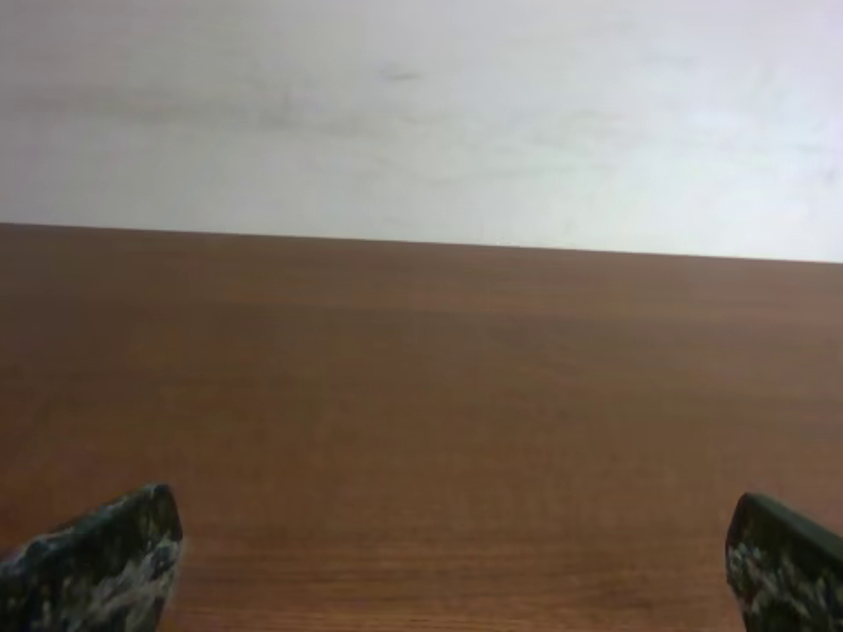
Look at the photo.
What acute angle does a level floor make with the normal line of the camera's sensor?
31 degrees.
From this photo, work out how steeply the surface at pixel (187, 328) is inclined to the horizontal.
0 degrees.
